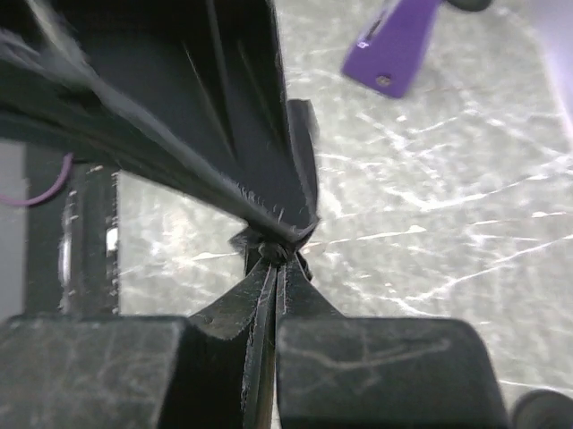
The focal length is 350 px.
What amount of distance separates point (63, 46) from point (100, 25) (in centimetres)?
1.7

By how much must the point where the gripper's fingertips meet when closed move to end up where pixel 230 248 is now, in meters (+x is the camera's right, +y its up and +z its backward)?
(-0.081, -0.030, -0.336)

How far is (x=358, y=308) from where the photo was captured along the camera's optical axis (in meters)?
0.476

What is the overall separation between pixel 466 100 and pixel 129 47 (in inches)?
23.55

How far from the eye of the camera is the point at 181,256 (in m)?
0.479

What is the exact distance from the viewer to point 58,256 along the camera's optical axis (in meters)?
0.465

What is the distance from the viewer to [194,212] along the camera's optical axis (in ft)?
1.625

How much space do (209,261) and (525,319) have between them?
1.468ft

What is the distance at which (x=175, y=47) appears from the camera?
9.1 centimetres

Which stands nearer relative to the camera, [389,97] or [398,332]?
[398,332]

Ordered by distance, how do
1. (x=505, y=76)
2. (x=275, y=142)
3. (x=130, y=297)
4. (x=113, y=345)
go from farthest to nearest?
(x=505, y=76) → (x=130, y=297) → (x=275, y=142) → (x=113, y=345)

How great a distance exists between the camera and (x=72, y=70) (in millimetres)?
66

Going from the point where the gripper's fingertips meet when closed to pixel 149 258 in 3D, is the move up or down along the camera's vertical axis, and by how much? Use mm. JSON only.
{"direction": "down", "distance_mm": 44}

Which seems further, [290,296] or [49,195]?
[49,195]

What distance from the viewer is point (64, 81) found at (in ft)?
0.226

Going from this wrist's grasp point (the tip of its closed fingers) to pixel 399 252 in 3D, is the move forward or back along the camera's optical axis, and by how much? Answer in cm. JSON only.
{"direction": "forward", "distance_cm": 34.9}

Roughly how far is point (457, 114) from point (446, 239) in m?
0.207

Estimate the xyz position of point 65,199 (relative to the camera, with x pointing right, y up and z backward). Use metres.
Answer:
(-0.316, 0.018, -0.485)

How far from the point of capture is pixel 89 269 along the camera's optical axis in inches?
18.32

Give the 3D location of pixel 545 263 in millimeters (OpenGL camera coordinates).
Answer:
(368, -74, -508)

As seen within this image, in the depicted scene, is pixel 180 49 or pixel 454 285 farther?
pixel 454 285

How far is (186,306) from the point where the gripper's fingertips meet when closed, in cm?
35.8

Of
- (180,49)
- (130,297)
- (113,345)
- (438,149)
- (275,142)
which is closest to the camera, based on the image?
(113,345)

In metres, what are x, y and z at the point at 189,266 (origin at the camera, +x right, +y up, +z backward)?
(-0.140, -0.073, -0.476)

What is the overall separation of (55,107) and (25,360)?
0.065m

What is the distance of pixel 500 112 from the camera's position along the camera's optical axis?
0.565m

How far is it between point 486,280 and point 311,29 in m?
0.477
